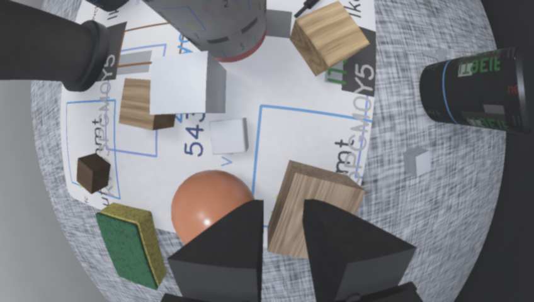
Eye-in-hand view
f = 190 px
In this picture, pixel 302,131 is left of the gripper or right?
right

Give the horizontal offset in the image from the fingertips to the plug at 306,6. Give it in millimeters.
23 millimeters right

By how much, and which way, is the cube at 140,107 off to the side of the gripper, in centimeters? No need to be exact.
11 centimeters left

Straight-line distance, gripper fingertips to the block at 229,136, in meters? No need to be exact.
approx. 0.07 meters

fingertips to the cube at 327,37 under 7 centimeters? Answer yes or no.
no

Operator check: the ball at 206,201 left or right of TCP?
left

